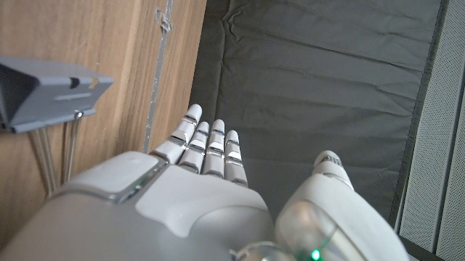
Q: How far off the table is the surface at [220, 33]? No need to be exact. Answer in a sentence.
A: Relative to the table, the height of the surface at [220, 33] is 59 millimetres.
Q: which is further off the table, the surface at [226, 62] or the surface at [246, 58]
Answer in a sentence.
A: Of the surface at [226, 62] and the surface at [246, 58], the surface at [246, 58] is higher.
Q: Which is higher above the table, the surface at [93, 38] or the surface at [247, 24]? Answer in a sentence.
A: The one that's higher is the surface at [247, 24].
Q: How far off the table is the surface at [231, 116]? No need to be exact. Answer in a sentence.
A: Measured up from the table, the surface at [231, 116] is at 141 millimetres.
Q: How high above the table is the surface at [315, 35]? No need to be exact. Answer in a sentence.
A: Measured up from the table, the surface at [315, 35] is at 375 millimetres.
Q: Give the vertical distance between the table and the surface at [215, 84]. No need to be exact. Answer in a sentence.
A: The surface at [215, 84] is 70 millimetres above the table.
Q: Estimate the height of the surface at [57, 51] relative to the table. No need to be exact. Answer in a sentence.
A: Relative to the table, the height of the surface at [57, 51] is 0 millimetres.
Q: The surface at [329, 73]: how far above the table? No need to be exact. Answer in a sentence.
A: The surface at [329, 73] is 455 millimetres above the table.
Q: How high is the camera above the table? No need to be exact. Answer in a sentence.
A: The lens's height over the table is 108 millimetres.
